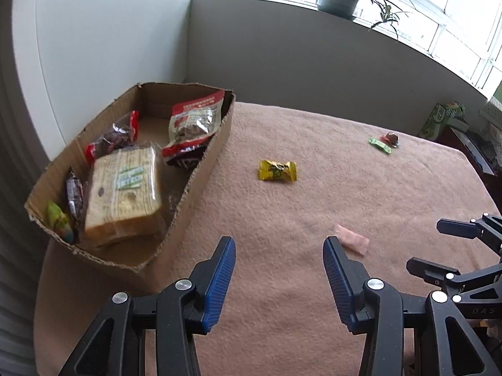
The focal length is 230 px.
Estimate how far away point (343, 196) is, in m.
0.276
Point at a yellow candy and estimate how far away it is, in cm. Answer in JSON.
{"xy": [277, 171], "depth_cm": 27.0}
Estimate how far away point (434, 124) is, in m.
0.850
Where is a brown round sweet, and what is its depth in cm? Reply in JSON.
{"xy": [392, 139], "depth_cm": 39.5}
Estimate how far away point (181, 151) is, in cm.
19.7
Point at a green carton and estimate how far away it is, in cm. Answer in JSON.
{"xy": [444, 117], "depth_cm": 78.7}
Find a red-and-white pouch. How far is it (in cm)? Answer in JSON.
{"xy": [193, 124], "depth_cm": 23.0}
